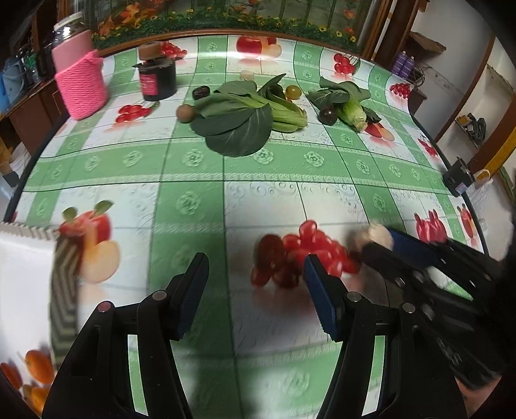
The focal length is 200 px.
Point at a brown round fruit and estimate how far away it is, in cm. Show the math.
Location: (269, 256)
Endpoints: (270, 234), (270, 273)
Apparent span = 273 - 234 = 39 px
True span: about 3.1 cm
Depth = focal length * true span / apparent span = 200 * 3.1 / 39 = 15.9 cm
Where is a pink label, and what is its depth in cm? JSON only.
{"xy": [147, 80], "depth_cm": 20.6}
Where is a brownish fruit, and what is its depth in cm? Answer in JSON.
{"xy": [185, 112], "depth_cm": 20.0}
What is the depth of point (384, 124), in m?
0.308
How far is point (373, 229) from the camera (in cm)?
13.0
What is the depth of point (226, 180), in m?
0.177
